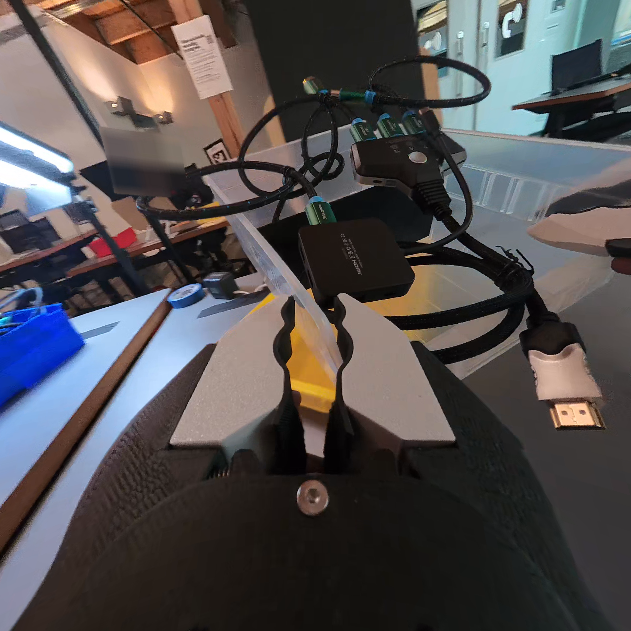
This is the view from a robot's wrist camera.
The direct distance between the blue tape roll at <186, 295> and the grey table at <102, 375> works out to 297 mm.
The estimated depth of the round button at <419, 158> from the camera is 213 mm.
Comparing the blue tape roll at <186, 295> with the loose silver HDMI plug at <563, 382>, the nearer to the camera is the loose silver HDMI plug.
The round button at <419, 158> lies at a distance from the square black HDMI switch at <355, 259> of about 123 mm.
The image puts the grey table at <102, 375> at a depth of 481 mm.
Between the spot at pixel <258, 179> and the square black HDMI switch at <355, 259>, the one more in the foreground is the square black HDMI switch at <355, 259>.
The blue bin at <31, 341> appears at a camera distance of 521 mm.
The loose silver HDMI plug at <563, 382> lies at a distance from the spot at pixel <57, 255> of about 2782 mm.
